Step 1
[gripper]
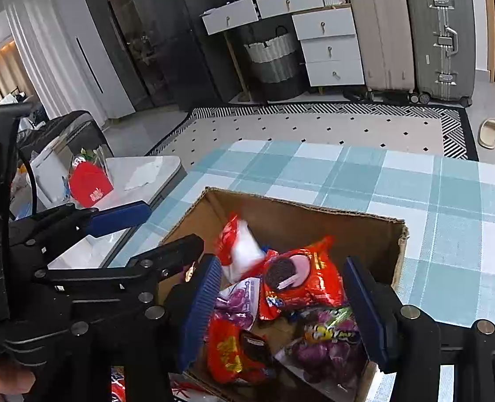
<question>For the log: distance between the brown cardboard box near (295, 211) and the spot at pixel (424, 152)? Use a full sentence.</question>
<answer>The spot at pixel (424, 152) lies at a distance from the brown cardboard box near (295, 211) of about 103.5 cm.</answer>
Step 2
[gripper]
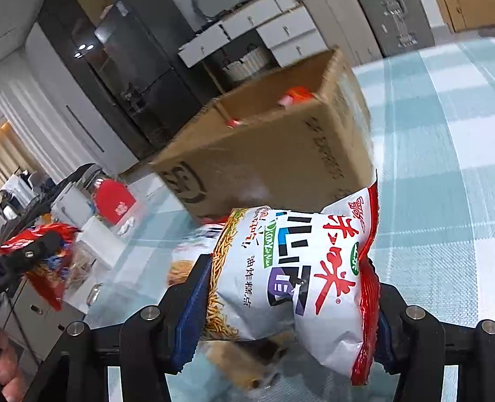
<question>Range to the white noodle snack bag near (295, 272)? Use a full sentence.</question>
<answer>The white noodle snack bag near (295, 272) is at a depth of 8.6 cm.</answer>
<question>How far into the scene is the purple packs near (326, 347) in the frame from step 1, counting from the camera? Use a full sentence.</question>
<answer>The z-distance from the camera to the purple packs near (326, 347) in the frame from step 1 is 17.1 cm.</answer>
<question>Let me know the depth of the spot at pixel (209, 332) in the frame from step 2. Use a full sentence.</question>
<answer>From the lens, the spot at pixel (209, 332) in the frame from step 2 is about 9.7 cm away.</answer>
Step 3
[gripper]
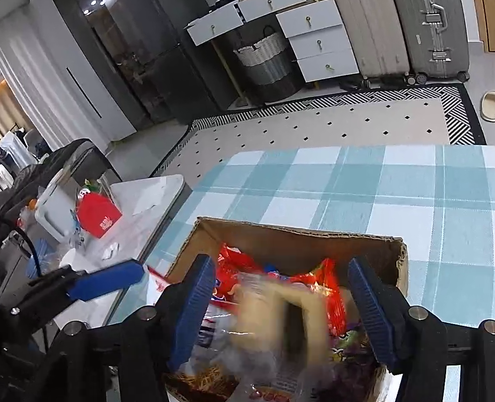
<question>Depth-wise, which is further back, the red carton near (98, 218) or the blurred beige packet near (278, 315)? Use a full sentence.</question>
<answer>For the red carton near (98, 218) versus the blurred beige packet near (278, 315), the deeper object is the red carton.</answer>
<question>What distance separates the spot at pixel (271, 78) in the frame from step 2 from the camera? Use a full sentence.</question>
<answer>The depth of the spot at pixel (271, 78) in the frame from step 2 is 29.9 cm.</answer>
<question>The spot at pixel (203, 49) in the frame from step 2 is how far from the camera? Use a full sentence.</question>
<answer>The spot at pixel (203, 49) in the frame from step 2 appears at a camera distance of 166.5 cm.</answer>
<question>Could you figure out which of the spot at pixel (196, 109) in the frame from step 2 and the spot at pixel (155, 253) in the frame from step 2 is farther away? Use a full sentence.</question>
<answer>Depth comparison of the spot at pixel (196, 109) in the frame from step 2 and the spot at pixel (155, 253) in the frame from step 2: the farther is the spot at pixel (196, 109) in the frame from step 2.</answer>
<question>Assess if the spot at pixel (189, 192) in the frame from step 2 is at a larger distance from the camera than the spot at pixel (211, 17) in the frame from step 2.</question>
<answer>nope</answer>
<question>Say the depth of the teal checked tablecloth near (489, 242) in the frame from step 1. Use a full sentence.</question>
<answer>The teal checked tablecloth near (489, 242) in the frame from step 1 has a depth from the camera of 20.2 cm.</answer>
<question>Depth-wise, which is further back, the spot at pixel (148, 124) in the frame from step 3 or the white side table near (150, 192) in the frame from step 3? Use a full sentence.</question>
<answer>As for the spot at pixel (148, 124) in the frame from step 3 and the white side table near (150, 192) in the frame from step 3, the farther away is the spot at pixel (148, 124) in the frame from step 3.</answer>
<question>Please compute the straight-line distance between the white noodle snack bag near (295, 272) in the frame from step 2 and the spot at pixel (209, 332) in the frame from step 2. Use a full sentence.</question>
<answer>The white noodle snack bag near (295, 272) in the frame from step 2 and the spot at pixel (209, 332) in the frame from step 2 sit about 4.4 cm from each other.</answer>
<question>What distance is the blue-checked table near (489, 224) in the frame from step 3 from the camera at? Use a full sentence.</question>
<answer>From where the picture was taken, the blue-checked table near (489, 224) in the frame from step 3 is about 19.7 cm away.</answer>
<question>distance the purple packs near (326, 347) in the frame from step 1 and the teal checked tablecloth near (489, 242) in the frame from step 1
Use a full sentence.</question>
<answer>The actual distance between the purple packs near (326, 347) in the frame from step 1 and the teal checked tablecloth near (489, 242) in the frame from step 1 is close to 21.6 cm.</answer>
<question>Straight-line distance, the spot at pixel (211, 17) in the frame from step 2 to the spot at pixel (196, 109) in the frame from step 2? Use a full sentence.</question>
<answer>The spot at pixel (211, 17) in the frame from step 2 and the spot at pixel (196, 109) in the frame from step 2 are 82.8 cm apart.</answer>
